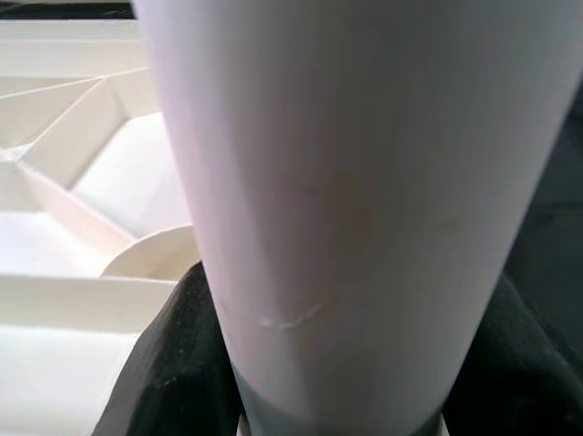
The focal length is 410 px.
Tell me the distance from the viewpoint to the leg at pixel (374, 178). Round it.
5 centimetres
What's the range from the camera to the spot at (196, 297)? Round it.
7 centimetres
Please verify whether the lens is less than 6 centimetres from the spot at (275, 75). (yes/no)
Yes
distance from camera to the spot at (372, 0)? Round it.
4 centimetres
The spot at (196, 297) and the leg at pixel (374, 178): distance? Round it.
4 centimetres
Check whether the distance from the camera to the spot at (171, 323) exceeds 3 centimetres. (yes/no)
Yes
